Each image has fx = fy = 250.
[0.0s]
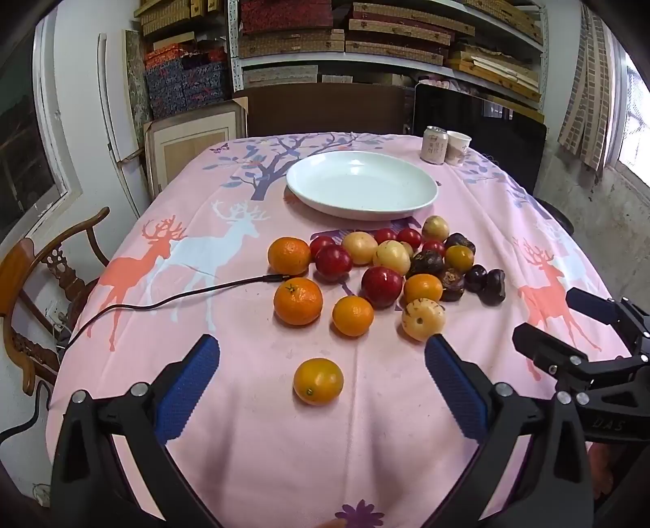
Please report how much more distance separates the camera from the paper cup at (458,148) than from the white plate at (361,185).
By about 85 mm.
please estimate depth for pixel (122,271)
It's roughly 267 mm from the lens.
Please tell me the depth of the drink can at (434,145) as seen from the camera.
The drink can at (434,145) sits about 517 mm away.
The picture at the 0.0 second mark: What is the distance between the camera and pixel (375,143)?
619 mm, roughly.
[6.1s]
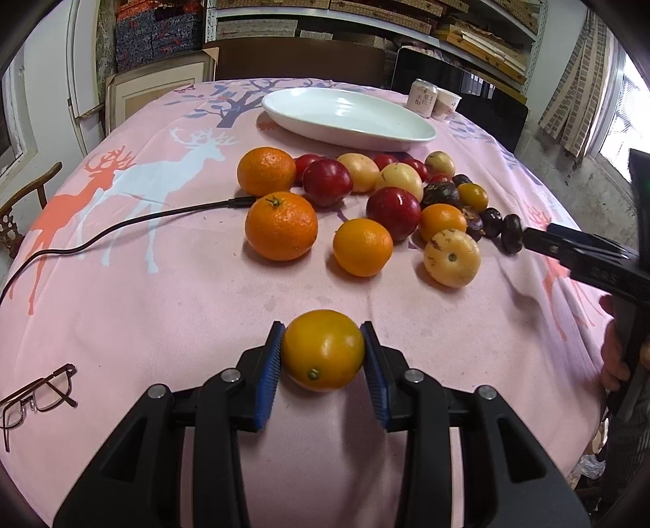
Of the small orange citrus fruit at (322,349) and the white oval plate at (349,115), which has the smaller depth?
the small orange citrus fruit
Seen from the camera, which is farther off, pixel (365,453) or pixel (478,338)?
Pixel (478,338) is more distant.
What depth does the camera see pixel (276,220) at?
Somewhere near 137 mm.
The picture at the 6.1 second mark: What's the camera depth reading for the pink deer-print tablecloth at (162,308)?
124 mm, roughly.
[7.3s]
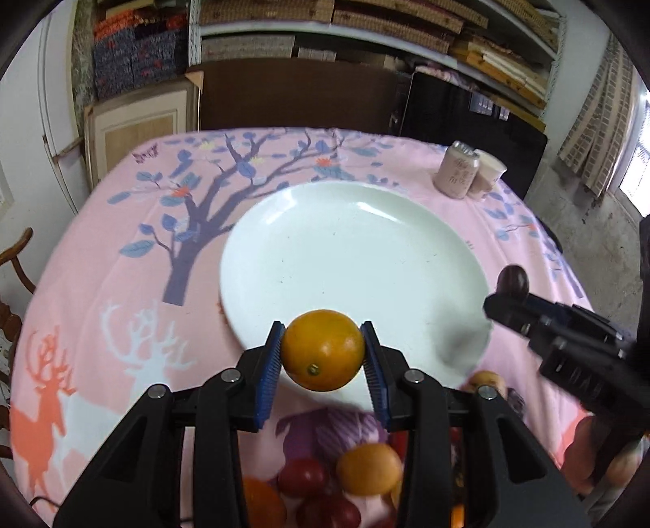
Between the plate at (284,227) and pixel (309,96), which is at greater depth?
It's pixel (309,96).
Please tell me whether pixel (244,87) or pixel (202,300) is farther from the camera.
Pixel (244,87) is the farther one.
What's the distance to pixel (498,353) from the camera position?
Pixel (498,353) sits about 203 mm away.
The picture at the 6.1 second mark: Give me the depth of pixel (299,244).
145 mm.
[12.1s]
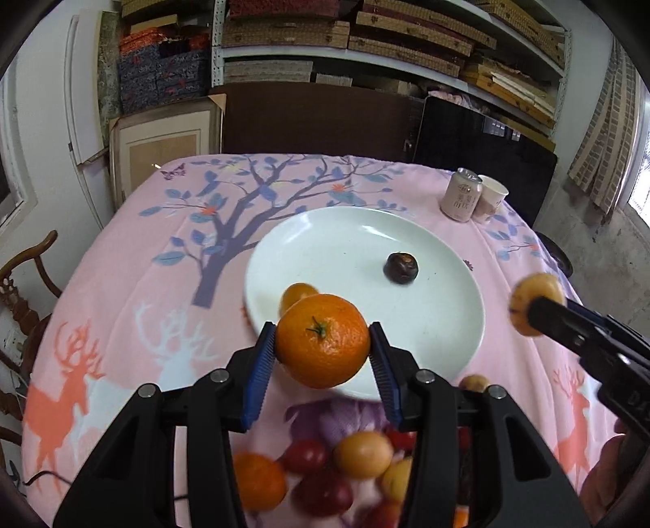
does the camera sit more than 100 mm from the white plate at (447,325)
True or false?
True
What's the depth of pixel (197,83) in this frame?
832 mm.
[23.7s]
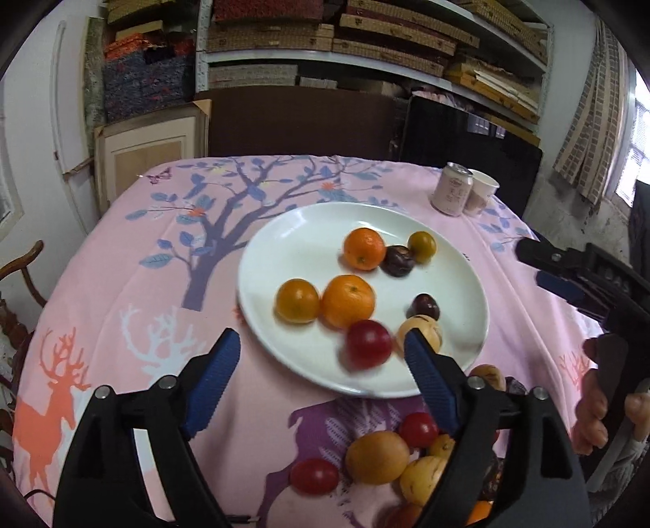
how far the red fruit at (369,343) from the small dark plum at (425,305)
78 mm or so.
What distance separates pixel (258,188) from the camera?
The depth is 398 mm.
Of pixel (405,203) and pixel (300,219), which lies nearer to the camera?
Looks like pixel (300,219).
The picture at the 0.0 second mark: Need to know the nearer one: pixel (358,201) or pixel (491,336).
Pixel (491,336) is nearer the lens.
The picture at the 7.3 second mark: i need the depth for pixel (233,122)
865 mm or so.
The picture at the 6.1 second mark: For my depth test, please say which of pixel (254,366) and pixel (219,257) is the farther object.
Pixel (219,257) is the farther one.
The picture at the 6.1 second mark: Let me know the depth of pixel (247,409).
Around 63 mm.
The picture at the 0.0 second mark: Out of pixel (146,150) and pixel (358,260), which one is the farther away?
My answer is pixel (146,150).
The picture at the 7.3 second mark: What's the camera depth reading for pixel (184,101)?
About 735 mm from the camera.
